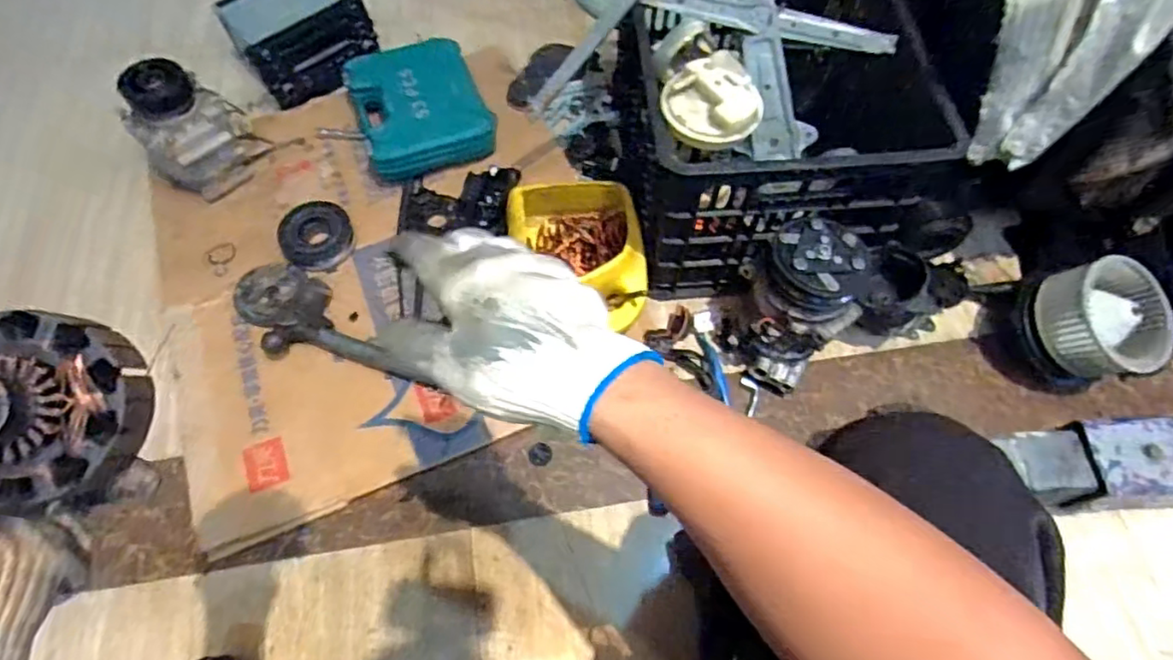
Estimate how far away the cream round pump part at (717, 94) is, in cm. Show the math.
Opposite edges: (686, 62), (736, 144)
Actual span ≈ 11.5 cm
Span in the image = √((736 - 686)² + (144 - 62)²) = 96 px
Focal length ≈ 630 px
Distance = focal length × actual span / span in the image = 630 × 11.5 / 96 = 75.5 cm
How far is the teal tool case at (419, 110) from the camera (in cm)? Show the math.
Opposite edges: (358, 125), (479, 91)
Actual span ≈ 20.6 cm
Span in the image = √((479 - 358)² + (125 - 91)²) = 126 px
Distance = focal length × actual span / span in the image = 630 × 20.6 / 126 = 103.0 cm
